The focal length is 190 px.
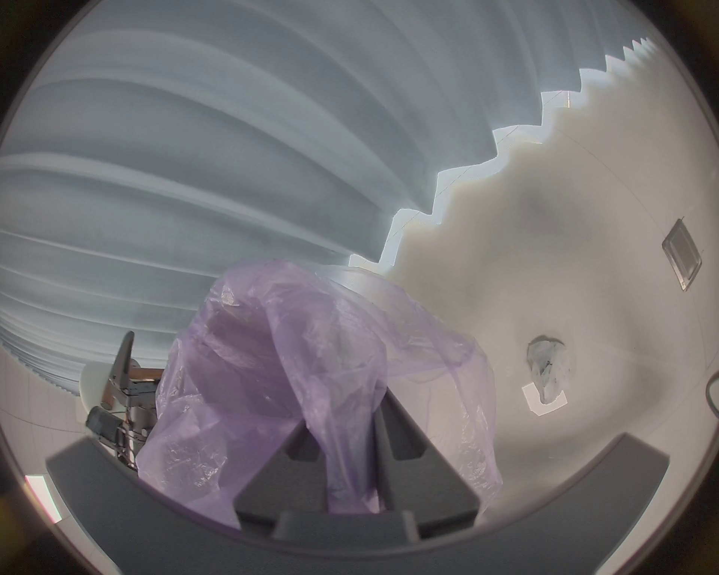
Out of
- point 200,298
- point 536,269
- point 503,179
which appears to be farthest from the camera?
point 200,298

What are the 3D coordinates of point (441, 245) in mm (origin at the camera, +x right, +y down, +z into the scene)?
(221, -116, 487)

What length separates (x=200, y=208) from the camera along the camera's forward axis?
1.141ft

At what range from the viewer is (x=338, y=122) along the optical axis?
0.793 feet

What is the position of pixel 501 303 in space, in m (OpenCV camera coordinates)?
(0.310, 0.033, 0.364)

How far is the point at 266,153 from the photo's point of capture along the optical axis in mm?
299

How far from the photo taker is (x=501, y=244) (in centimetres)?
37.6

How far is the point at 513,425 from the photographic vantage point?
28.9cm

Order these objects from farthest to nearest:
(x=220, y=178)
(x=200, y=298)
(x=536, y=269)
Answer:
(x=200, y=298), (x=536, y=269), (x=220, y=178)

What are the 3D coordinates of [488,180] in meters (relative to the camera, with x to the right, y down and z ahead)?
(0.336, -0.281, 0.405)

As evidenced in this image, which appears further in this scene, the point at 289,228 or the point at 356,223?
the point at 356,223

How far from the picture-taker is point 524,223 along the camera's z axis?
339 millimetres

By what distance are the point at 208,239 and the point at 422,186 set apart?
20.65 inches

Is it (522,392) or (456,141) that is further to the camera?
(456,141)

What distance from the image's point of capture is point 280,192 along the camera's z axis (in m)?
0.343

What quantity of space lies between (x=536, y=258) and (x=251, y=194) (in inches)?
22.92

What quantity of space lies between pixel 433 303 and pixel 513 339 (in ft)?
0.693

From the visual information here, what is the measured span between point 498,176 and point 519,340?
0.399 meters

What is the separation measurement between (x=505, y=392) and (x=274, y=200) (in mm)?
617

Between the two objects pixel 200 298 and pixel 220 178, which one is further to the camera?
pixel 200 298

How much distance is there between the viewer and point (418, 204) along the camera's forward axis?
0.460 meters

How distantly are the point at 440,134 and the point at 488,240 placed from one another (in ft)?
0.884

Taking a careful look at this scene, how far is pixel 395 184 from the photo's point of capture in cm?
39.5
